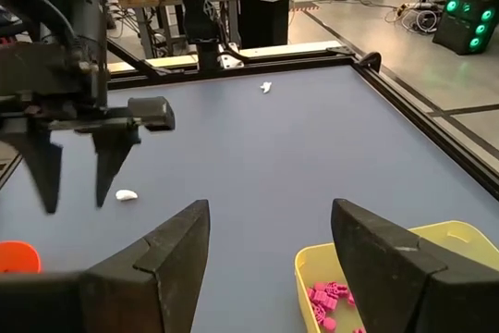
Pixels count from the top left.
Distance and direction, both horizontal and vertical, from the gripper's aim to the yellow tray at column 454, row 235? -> right: 0.206 m / down: 0.120 m
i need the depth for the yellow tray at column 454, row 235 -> approx. 0.306 m
